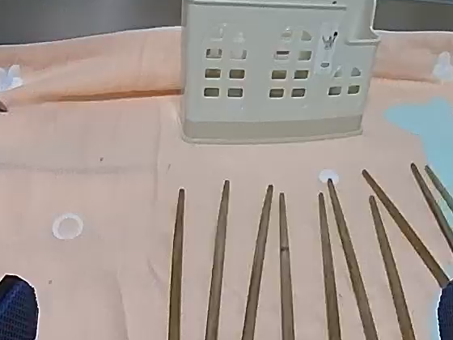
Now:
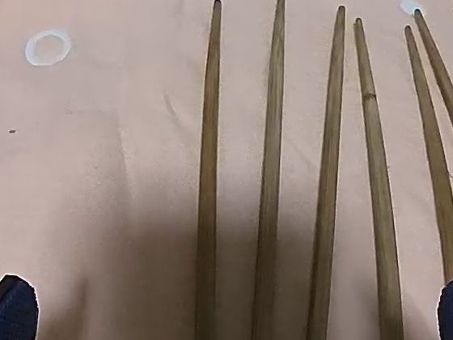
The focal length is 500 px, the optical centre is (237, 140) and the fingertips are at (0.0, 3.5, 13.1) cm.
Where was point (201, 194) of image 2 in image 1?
[170, 325]
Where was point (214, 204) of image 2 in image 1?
[178, 331]
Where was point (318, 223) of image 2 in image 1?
out of view
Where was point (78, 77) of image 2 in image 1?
[89, 247]
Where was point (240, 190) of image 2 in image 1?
[194, 322]
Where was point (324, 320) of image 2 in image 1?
out of view
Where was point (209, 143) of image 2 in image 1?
[175, 291]
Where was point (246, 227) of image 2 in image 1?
out of view
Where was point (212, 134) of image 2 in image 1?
[177, 285]
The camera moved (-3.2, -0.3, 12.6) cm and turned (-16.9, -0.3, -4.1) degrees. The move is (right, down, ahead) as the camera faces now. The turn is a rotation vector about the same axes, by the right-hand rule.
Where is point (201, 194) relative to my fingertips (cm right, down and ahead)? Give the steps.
In image 1: (170, 325)
Lens distortion: too large to triangulate
Estimated depth ≈ 19.6 cm
Right of the camera = (x − centre x) × depth / focal length = (201 − 237) × 19.6 / 500 = -1.4 cm
Down from the camera = (y − centre y) × depth / focal length = (194 − 140) × 19.6 / 500 = 2.1 cm
From the fingertips = (right, down, depth) − fingertips = (-1.4, 2.1, 19.6) − (0.0, 3.5, 13.1) = (-1.4, -1.4, 6.5) cm
Between the fingers? no
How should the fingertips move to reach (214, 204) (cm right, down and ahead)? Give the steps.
In image 1: (178, 331)
Lens distortion: too large to triangulate
Estimated depth ≈ 19.3 cm
Right of the camera = (x − centre x) × depth / focal length = (214 − 237) × 19.3 / 500 = -0.9 cm
Down from the camera = (y − centre y) × depth / focal length = (204 − 140) × 19.3 / 500 = 2.5 cm
From the fingertips = (right, down, depth) − fingertips = (-0.9, 2.5, 19.3) − (0.0, 3.5, 13.1) = (-0.9, -1.0, 6.2) cm
Between the fingers? no
